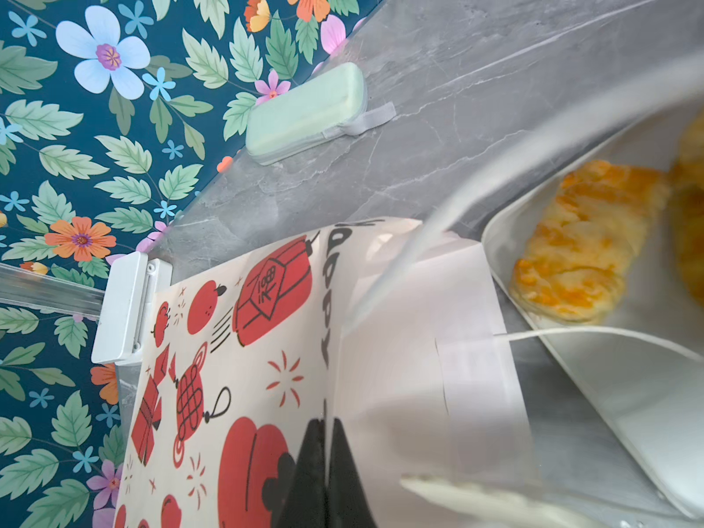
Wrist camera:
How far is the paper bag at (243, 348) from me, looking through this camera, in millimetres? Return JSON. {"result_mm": 138}
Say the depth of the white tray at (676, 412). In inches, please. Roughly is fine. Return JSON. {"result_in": 8}
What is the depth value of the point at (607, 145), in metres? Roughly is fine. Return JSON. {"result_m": 0.25}
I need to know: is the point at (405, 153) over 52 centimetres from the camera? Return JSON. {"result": false}
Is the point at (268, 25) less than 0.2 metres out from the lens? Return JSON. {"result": false}
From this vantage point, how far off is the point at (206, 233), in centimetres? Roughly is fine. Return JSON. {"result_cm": 43}
